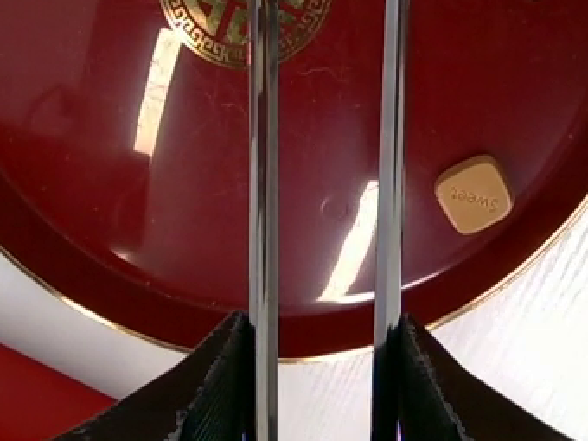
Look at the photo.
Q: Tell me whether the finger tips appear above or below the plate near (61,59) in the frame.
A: Below.
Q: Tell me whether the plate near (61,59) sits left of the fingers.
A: Yes.
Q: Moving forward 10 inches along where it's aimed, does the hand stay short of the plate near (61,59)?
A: No.
